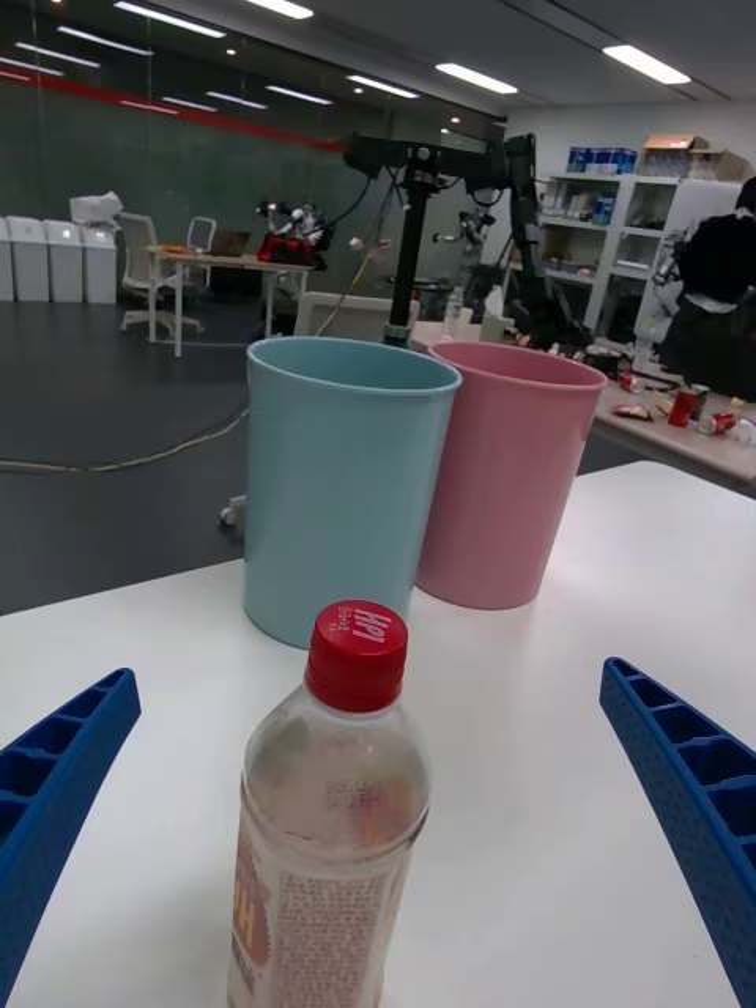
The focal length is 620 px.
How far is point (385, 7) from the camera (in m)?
5.620
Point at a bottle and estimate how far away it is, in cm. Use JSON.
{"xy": [328, 819], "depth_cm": 19.1}
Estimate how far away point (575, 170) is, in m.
7.151
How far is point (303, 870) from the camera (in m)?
0.196
